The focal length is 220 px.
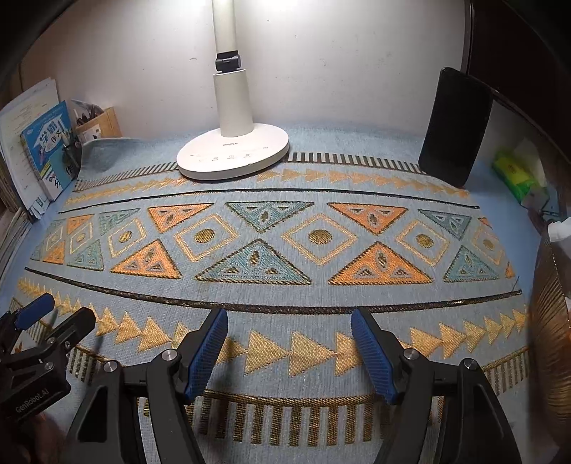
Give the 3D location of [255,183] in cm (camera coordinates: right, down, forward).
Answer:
(-3.4, -7.3, 22.4)

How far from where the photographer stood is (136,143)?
1.017 feet

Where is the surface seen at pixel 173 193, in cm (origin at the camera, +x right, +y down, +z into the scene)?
(-13.2, -6.8, 22.3)

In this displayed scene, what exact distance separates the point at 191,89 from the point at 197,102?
3.0 centimetres

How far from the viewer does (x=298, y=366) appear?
0.115 metres

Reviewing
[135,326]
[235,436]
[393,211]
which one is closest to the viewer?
[235,436]

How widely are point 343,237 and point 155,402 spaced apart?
165 millimetres

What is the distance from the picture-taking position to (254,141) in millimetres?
258

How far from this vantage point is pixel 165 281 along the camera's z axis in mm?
152

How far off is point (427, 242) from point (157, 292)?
231 millimetres

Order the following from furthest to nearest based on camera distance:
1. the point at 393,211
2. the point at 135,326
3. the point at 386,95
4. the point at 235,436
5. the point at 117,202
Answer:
the point at 386,95 > the point at 117,202 > the point at 393,211 > the point at 135,326 > the point at 235,436

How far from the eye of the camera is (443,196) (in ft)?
0.702

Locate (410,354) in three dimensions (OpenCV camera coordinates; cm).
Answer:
(4.8, 4.0, 7.0)

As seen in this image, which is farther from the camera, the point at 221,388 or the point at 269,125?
the point at 269,125

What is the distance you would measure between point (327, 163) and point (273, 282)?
0.562 feet

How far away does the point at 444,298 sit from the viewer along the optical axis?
0.136 meters

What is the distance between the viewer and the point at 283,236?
0.581 ft

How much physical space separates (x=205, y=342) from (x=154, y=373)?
28 mm

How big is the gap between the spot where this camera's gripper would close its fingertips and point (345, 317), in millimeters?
37

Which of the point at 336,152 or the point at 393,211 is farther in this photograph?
the point at 336,152

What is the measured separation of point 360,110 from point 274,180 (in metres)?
0.214

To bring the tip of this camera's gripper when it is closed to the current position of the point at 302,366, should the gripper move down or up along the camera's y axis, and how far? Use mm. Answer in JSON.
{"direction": "down", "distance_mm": 29}

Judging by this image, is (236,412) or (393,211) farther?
(393,211)

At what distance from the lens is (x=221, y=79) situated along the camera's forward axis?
0.206 meters

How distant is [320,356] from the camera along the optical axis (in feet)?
0.389

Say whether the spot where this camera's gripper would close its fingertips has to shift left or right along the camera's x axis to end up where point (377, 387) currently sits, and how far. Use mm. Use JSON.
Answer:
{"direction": "right", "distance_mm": 35}

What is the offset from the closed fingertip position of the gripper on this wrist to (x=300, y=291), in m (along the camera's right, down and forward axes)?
(0.008, -0.011, 0.017)
